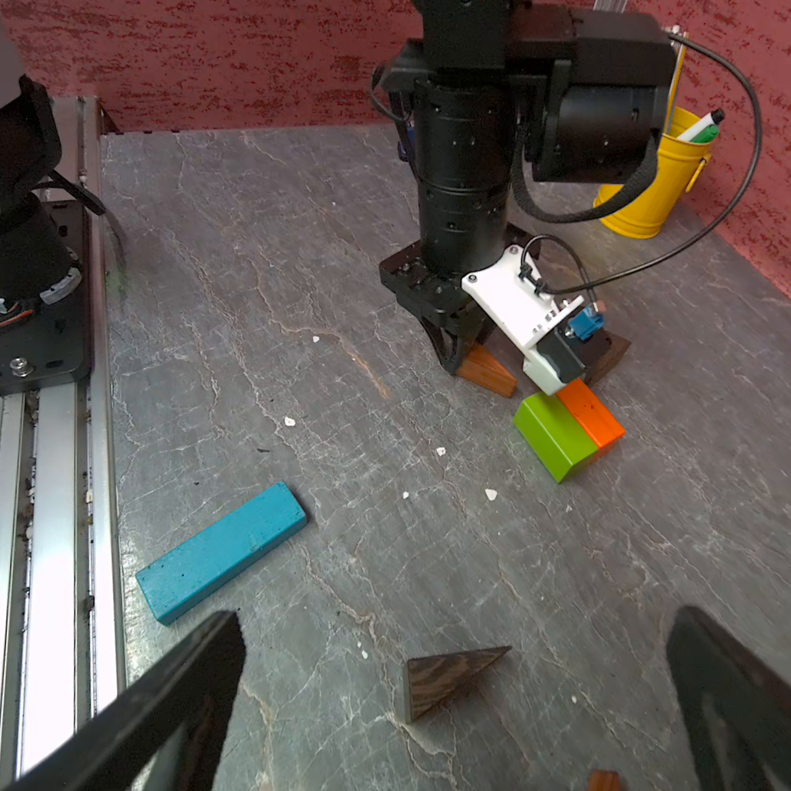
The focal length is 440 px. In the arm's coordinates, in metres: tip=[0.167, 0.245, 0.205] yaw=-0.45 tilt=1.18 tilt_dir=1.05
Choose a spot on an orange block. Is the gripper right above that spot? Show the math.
Orange block: at (599, 424)
Going straight down, the gripper lands at: (393, 732)
Gap right in the picture ~ 0.141 m
Gap up in the picture ~ 0.182 m
Picture right, in the arm's axes = (cos(yaw), sin(yaw)) = (cos(-0.45), sin(-0.45)) = (0.900, -0.435)
Picture up, in the arm's axes = (-sin(yaw), cos(yaw)) = (0.435, 0.900)
Move = gap right * picture right + gap up * picture up = 0.141 * (0.900, -0.435) + 0.182 * (0.435, 0.900) = (0.206, 0.102) m
New position = tip + move = (0.167, 0.245) + (0.206, 0.102) = (0.373, 0.347) m
Length of the move = sqrt(0.206**2 + 0.102**2) = 0.230 m
Lined up (within 0.02 m)? 0.230 >= 0.02, so no
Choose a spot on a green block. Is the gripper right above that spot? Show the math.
Green block: at (556, 436)
Going straight down, the gripper lands at: (393, 732)
Gap right in the picture ~ 0.104 m
Gap up in the picture ~ 0.169 m
Picture right, in the arm's axes = (cos(yaw), sin(yaw)) = (cos(-0.45), sin(-0.45)) = (0.900, -0.435)
Picture up, in the arm's axes = (-sin(yaw), cos(yaw)) = (0.435, 0.900)
Move = gap right * picture right + gap up * picture up = 0.104 * (0.900, -0.435) + 0.169 * (0.435, 0.900) = (0.167, 0.107) m
New position = tip + move = (0.167, 0.245) + (0.167, 0.107) = (0.334, 0.352) m
Length of the move = sqrt(0.167**2 + 0.107**2) = 0.198 m
Lined up (within 0.02 m)? 0.198 >= 0.02, so no
